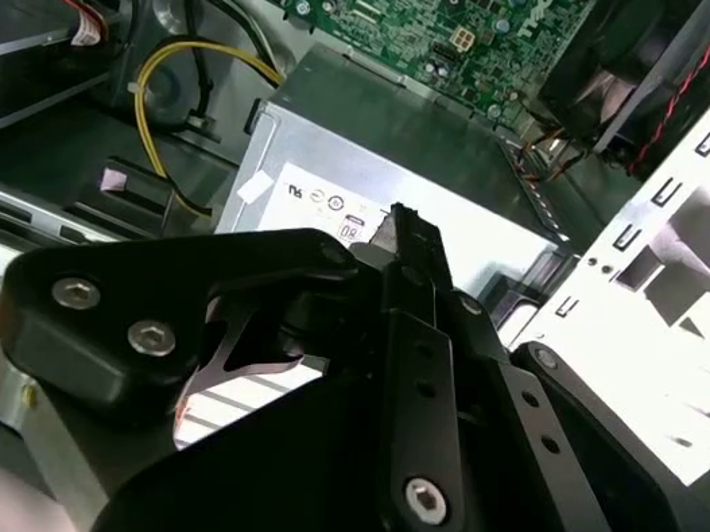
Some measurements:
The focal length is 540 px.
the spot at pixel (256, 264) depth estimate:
4.1 inches
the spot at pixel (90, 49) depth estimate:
11.2 inches
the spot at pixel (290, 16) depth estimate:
12.8 inches
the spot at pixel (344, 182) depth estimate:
8.5 inches
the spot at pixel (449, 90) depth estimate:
13.0 inches
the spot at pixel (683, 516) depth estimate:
3.3 inches
